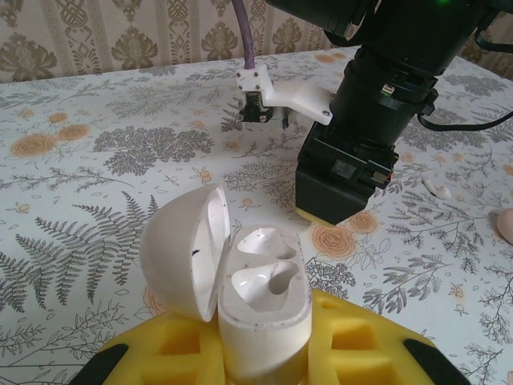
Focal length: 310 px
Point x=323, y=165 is 8 cm above the table.
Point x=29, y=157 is 0 cm above the table.
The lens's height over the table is 22 cm.
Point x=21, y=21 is 7 cm above the table.
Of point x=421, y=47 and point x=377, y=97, point x=421, y=47 is higher.
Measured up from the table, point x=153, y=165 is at 0 cm.
